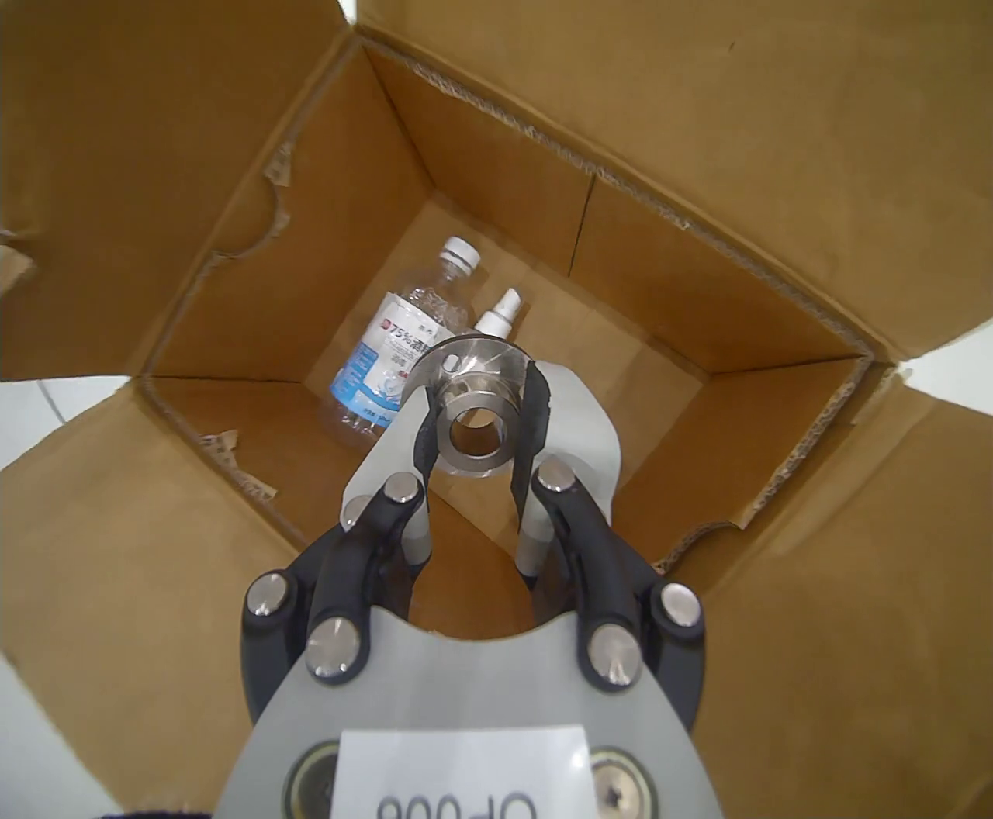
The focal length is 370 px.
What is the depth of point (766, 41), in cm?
9.9
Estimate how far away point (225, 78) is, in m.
0.148
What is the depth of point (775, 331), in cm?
17.2
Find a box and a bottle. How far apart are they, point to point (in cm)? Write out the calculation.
Box: pixel (715, 229), depth: about 14.6 cm
Bottle: pixel (425, 311), depth: about 27.2 cm
Difference in the image plane: about 13.8 cm
Depth difference = 27.2 - 14.6 = 12.6 cm
Total distance = sqrt(difference in the image plane^2 + depth difference^2) = sqrt(13.8^2 + 12.6^2) = 18.7 cm
